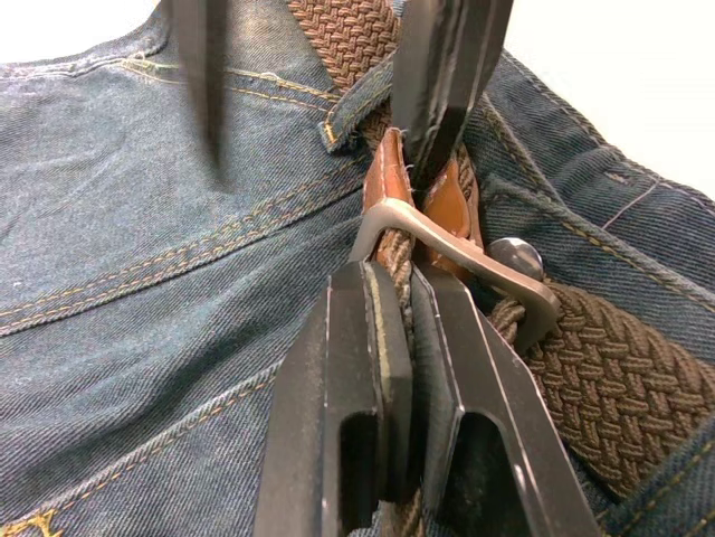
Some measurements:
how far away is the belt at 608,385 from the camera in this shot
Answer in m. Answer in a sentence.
From where the picture was taken, the belt at 608,385 is about 0.08m away.

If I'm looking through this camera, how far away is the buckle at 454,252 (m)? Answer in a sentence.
The distance between the lens and the buckle at 454,252 is 0.08m.

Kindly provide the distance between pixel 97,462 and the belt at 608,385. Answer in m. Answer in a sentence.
The distance of pixel 97,462 from the belt at 608,385 is about 0.11m.

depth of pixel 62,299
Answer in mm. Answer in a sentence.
Pixel 62,299 lies at roughly 139mm from the camera.

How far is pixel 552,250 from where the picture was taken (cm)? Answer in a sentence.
Along the camera's viewing axis, pixel 552,250 is 11cm out.

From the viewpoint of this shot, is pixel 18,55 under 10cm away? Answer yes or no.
no

